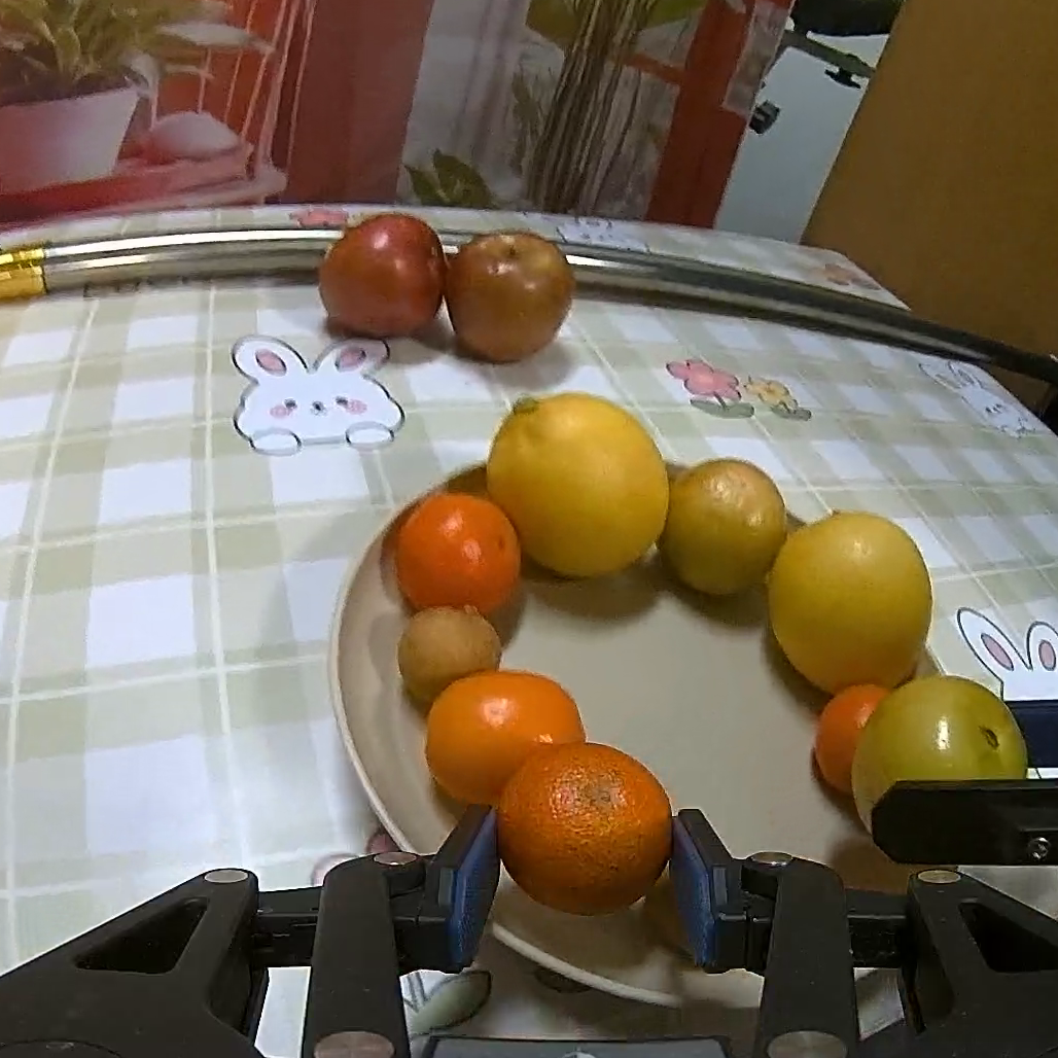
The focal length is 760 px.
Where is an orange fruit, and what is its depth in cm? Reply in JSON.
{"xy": [585, 822], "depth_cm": 12.7}
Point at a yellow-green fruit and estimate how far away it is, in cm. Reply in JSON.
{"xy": [848, 591], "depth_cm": 21.5}
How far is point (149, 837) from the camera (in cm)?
16.2
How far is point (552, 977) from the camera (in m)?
0.164
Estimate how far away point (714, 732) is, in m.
0.226
